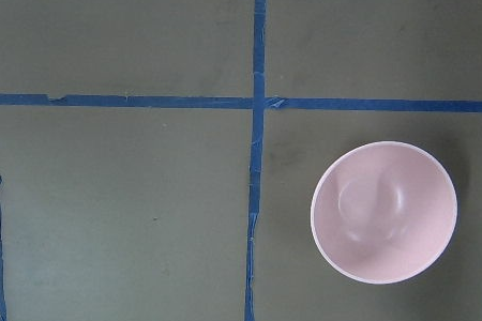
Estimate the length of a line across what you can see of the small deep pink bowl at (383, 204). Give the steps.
Real span ≈ 12.1 cm
Edge pixels: (383, 141), (383, 283)
Apparent span = 283 - 141 = 142 px
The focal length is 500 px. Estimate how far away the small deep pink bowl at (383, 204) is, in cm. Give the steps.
Depth = focal length × real span / apparent span = 500 × 12.1 / 142 = 42.6 cm
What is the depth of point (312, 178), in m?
0.455
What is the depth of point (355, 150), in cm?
40.7
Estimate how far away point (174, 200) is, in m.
0.460
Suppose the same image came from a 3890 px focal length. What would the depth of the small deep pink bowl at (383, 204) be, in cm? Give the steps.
Depth = focal length × real span / apparent span = 3890 × 12.1 / 142 = 331.5 cm
